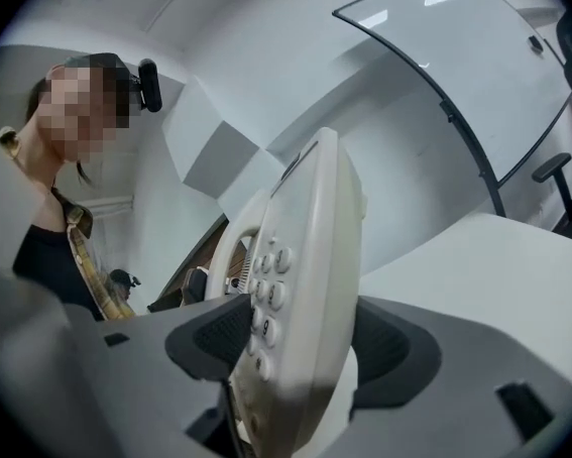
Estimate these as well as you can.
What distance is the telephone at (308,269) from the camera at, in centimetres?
approx. 7.0 cm
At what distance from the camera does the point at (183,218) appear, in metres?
approx. 1.109 m
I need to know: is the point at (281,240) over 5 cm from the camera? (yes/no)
yes
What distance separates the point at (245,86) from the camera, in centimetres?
approx. 60.5 cm
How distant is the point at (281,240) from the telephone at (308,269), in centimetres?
approx. 3.5 cm
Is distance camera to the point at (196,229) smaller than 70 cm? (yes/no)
no
